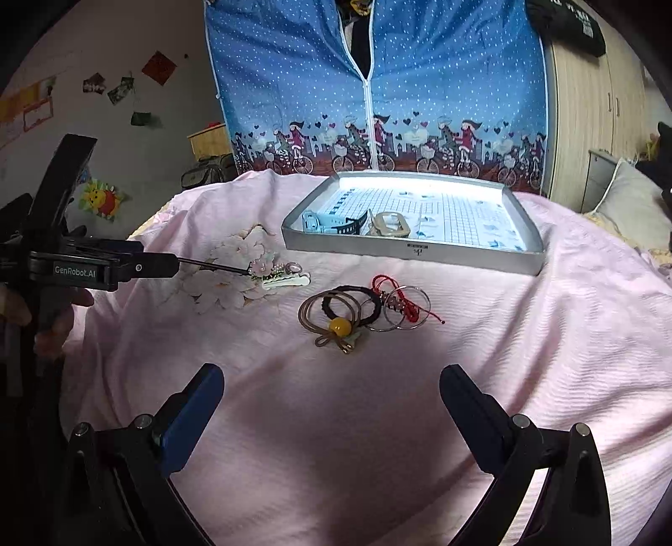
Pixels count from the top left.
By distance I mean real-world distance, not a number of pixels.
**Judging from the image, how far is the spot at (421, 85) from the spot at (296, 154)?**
64.3 cm

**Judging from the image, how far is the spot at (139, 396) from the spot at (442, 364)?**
24.7 cm

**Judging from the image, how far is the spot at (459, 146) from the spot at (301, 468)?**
109.5 cm

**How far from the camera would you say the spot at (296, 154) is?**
107.6 cm

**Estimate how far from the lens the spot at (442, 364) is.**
18.3 cm

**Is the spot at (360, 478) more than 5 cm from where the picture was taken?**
Yes

